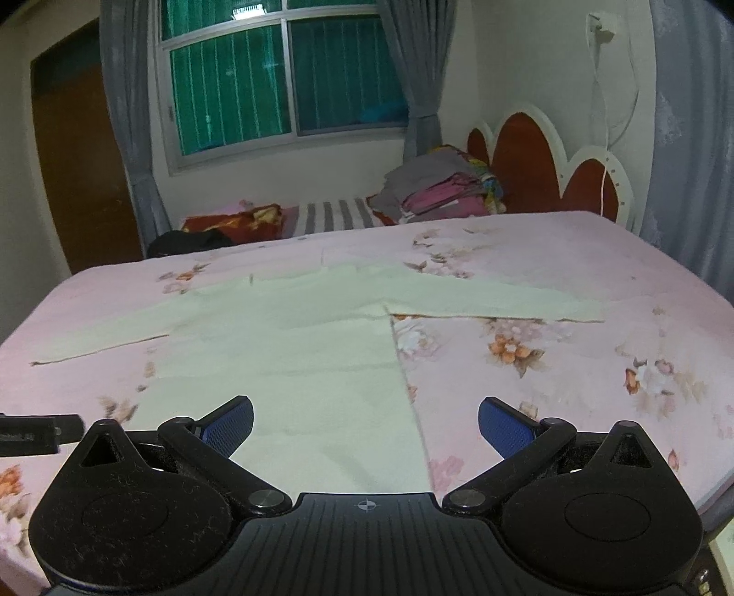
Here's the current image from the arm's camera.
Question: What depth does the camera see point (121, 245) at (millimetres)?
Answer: 1988 millimetres

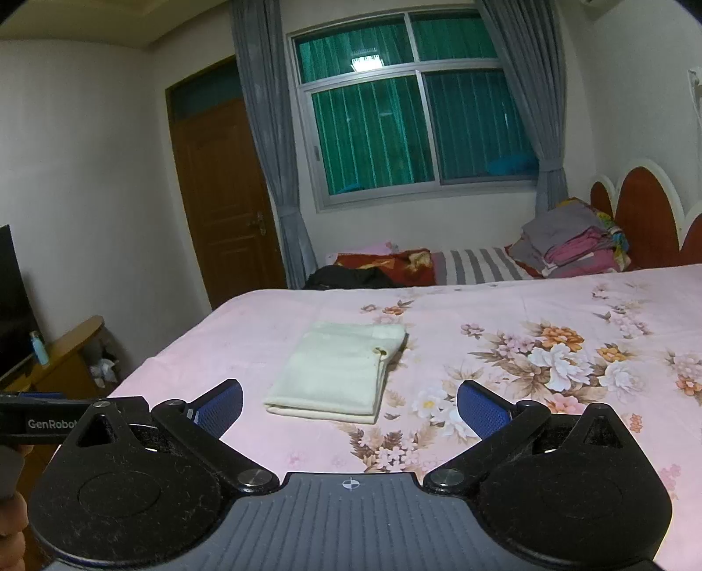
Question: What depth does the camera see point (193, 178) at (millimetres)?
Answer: 2359 millimetres

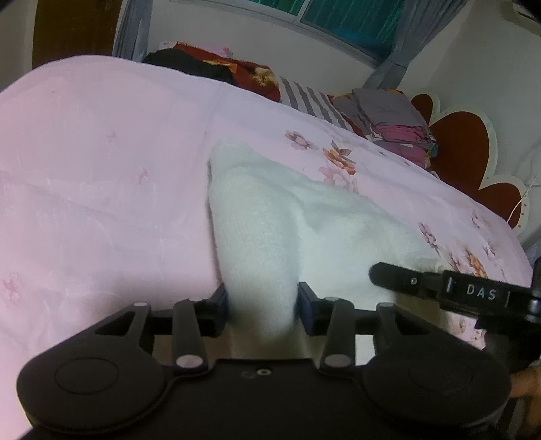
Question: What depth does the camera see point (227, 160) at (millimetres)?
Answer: 219 millimetres

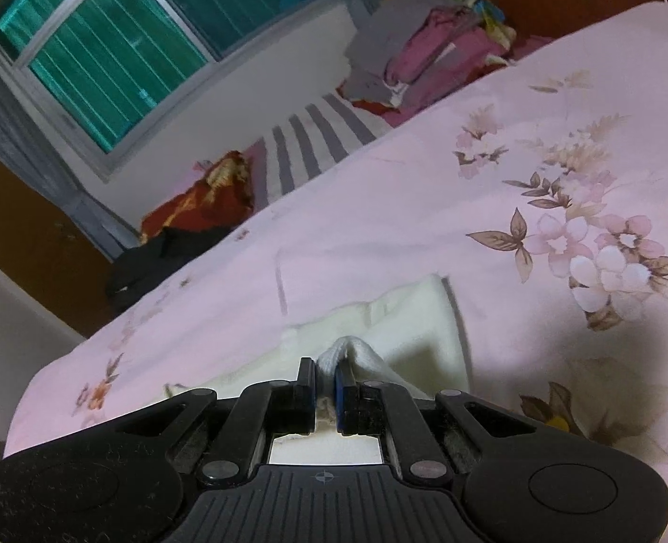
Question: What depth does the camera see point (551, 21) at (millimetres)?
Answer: 757 millimetres

